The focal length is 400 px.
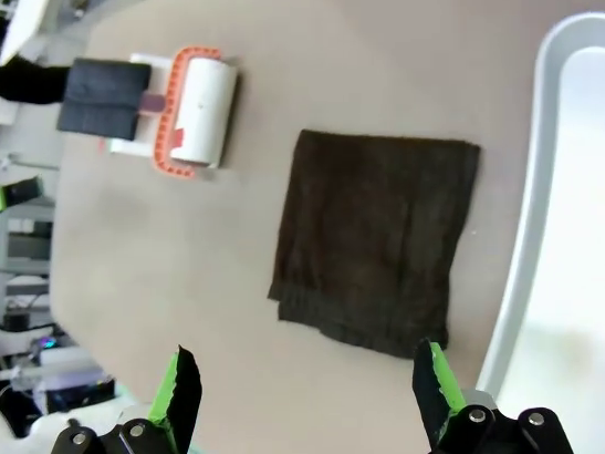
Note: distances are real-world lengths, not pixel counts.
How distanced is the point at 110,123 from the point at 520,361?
41.8 centimetres

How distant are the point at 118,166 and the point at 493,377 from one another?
54.1 cm

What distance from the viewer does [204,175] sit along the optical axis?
435 mm

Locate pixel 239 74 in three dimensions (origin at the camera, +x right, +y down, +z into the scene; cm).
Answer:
(-6.7, -16.4, 41.3)

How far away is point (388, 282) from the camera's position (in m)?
0.29

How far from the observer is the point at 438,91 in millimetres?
287

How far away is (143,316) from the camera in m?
0.49

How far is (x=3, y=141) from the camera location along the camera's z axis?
3710 mm

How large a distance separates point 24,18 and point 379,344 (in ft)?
5.60

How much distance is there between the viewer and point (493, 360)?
22.8 centimetres

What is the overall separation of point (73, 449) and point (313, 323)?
0.27 metres

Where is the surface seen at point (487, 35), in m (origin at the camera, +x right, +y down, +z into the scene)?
(0.142, -0.146, 0.263)

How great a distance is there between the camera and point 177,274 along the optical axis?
0.45 meters

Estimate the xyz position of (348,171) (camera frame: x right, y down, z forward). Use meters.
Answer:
(0.038, -0.045, 0.324)

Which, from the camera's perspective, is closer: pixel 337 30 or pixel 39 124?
pixel 337 30

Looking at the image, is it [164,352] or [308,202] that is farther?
[164,352]

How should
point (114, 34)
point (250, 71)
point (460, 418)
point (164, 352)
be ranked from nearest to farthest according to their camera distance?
point (460, 418) → point (250, 71) → point (164, 352) → point (114, 34)

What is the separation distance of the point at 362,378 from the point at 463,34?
0.936 ft

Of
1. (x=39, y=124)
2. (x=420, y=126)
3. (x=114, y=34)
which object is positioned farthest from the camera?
(x=39, y=124)

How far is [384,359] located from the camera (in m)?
0.30

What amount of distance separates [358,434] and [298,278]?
145 mm

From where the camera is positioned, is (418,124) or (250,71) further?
(250,71)

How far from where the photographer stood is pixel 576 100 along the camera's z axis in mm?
224
